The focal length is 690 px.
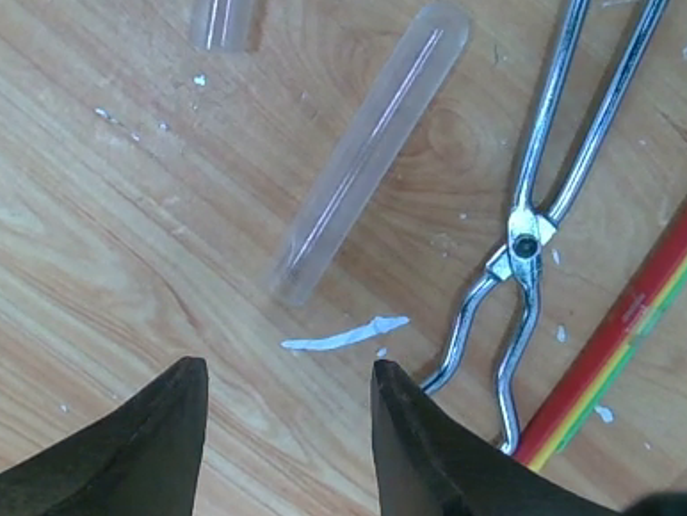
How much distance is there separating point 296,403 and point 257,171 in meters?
0.065

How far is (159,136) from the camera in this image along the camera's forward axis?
0.553 ft

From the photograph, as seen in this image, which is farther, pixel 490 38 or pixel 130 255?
pixel 130 255

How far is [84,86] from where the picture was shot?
16.6 centimetres

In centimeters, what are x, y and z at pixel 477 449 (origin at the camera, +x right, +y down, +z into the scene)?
(1.8, 2.6, 9.4)

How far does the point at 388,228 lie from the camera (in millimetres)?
172

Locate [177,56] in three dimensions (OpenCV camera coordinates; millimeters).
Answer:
(-39, -47, 162)

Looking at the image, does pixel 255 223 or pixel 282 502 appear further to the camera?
pixel 282 502

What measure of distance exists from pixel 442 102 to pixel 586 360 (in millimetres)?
75

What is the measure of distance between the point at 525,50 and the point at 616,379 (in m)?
0.087

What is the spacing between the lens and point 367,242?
17.3 centimetres

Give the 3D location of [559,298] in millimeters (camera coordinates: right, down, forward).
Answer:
(54, 10, 174)

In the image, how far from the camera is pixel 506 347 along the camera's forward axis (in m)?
0.178

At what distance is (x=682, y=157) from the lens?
0.529 ft

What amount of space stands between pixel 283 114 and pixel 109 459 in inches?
3.90

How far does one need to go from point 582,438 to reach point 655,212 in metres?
0.064

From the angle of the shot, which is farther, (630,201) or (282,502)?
(282,502)

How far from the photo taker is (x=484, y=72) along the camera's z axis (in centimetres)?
15.8

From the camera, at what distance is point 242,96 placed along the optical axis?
164 mm

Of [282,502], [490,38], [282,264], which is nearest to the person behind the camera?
[490,38]

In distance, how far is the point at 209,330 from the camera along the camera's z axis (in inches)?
7.26

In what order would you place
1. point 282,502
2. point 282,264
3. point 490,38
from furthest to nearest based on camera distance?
point 282,502 → point 282,264 → point 490,38

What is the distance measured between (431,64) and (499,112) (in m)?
0.019
